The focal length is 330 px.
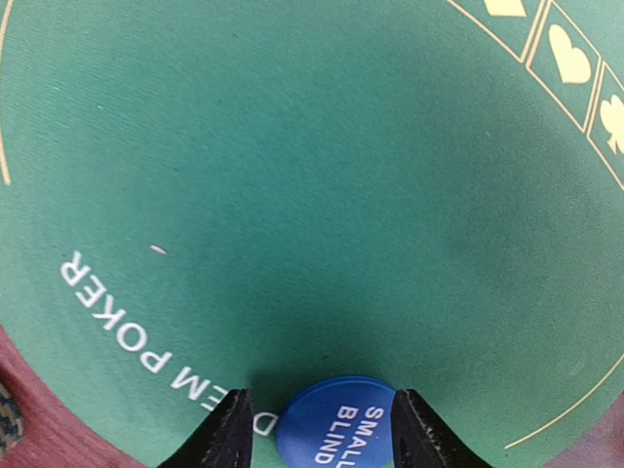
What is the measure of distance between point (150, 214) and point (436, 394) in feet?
0.381

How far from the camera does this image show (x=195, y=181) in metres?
0.090

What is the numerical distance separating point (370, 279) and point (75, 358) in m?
0.105

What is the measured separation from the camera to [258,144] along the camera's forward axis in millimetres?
92

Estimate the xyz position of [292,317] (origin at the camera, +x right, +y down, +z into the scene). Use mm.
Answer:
(-7, 26, 98)

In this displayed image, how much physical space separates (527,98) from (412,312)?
0.309 feet

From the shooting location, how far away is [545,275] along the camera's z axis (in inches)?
4.41

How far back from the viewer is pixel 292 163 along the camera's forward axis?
0.094 m

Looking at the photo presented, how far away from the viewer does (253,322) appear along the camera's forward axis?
9.6 centimetres

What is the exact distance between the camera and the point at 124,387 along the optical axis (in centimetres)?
9.1

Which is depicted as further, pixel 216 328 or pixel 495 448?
pixel 495 448

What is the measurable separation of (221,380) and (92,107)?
0.318 feet

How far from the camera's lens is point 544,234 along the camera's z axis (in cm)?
11.0

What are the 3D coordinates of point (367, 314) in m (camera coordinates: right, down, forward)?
(0.016, 0.026, 0.101)

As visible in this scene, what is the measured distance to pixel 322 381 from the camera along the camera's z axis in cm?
10.0

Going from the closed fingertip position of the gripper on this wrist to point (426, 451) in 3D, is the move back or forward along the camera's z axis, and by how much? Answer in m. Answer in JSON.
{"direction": "back", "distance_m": 0.032}

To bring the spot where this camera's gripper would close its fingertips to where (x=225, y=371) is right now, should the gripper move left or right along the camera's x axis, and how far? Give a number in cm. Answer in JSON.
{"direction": "left", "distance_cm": 3.1}

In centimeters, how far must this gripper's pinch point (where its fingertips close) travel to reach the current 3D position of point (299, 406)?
0.8

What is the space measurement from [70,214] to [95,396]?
0.211 feet

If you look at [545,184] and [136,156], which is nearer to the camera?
[136,156]

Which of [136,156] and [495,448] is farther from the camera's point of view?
[495,448]

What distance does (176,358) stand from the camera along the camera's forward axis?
93 millimetres

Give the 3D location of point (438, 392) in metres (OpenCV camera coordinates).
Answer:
(0.045, 0.060, 0.108)

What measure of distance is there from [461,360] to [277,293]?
0.073 m

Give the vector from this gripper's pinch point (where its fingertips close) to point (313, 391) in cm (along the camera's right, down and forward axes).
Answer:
(-0.3, -0.4, 0.5)
